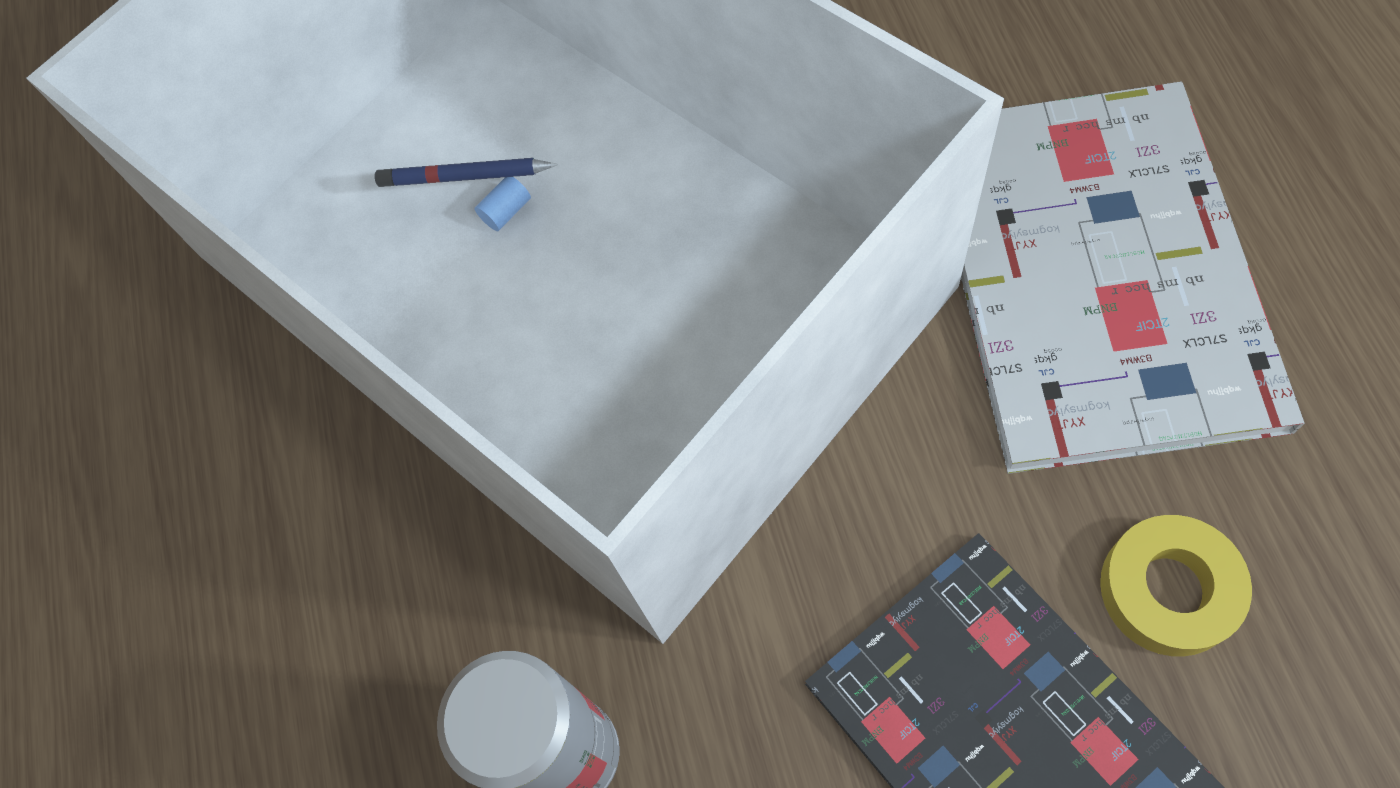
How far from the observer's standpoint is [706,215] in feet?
2.233

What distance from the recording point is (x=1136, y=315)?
0.616 meters

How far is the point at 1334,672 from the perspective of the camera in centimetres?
55.0

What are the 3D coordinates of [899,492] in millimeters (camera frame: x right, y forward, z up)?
(106, 605, -52)

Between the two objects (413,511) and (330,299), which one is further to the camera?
(330,299)

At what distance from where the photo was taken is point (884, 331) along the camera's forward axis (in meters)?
0.571

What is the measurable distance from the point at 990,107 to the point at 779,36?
125mm

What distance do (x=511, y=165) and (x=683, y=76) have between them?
114mm

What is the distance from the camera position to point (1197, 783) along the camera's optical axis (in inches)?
20.74

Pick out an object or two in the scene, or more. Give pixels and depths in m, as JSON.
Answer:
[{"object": "pen", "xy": [460, 172], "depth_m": 0.675}, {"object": "cylinder", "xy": [502, 203], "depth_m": 0.676}]

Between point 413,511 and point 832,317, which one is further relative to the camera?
point 413,511

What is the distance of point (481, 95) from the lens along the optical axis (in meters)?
0.732

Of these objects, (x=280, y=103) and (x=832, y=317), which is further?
(x=280, y=103)

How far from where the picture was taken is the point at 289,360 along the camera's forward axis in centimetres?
67.1

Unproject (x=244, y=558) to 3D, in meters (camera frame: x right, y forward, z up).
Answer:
(-0.249, 0.625, -0.090)

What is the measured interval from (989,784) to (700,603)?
0.540 ft

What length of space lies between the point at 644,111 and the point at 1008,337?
0.267 metres

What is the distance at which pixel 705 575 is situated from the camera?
57.1cm
